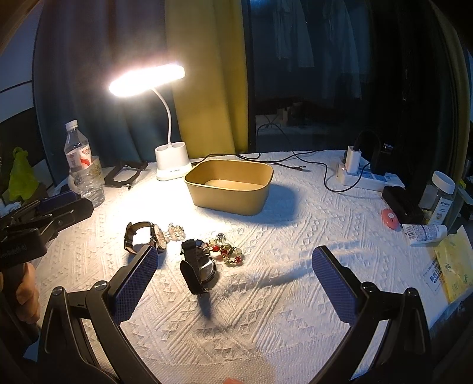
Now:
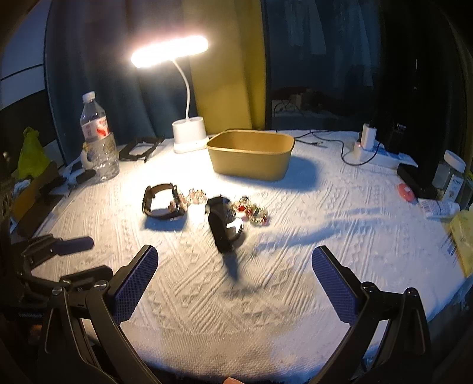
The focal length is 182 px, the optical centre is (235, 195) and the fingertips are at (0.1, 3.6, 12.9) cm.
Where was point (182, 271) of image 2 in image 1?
[161, 308]
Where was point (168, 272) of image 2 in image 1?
[150, 309]
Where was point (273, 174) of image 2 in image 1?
[250, 208]
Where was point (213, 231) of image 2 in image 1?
[185, 277]
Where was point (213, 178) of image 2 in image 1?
[192, 211]
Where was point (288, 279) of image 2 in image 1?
[256, 320]
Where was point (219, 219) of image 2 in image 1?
[189, 266]
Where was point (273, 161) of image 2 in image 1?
[249, 196]
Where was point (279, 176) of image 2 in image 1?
[256, 210]
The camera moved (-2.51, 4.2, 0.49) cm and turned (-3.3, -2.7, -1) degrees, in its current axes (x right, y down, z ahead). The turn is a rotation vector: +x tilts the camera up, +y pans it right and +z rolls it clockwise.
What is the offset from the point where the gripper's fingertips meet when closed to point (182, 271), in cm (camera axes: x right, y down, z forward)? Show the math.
Same point in image 1: (161, 308)
Lens distortion: too large to triangulate
Depth: about 18.5 cm
Right of the camera: about -6.0 cm
Down from the camera: about 8.5 cm
From the fingertips = (right, down, depth) - fingertips = (-6.0, 8.5, 18.5) - (0.1, 3.6, 12.9) = (-6.1, 4.9, 5.6) cm
Between the fingers? no
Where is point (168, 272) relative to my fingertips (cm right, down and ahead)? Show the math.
Same point in image 1: (150, 309)
Lens distortion: too large to triangulate
Depth: about 18.3 cm
Right of the camera: about -7.6 cm
Down from the camera: about 8.8 cm
From the fingertips = (right, down, depth) - fingertips = (-7.6, 8.8, 18.3) - (0.1, 3.6, 12.9) = (-7.7, 5.2, 5.4) cm
Between the fingers? no
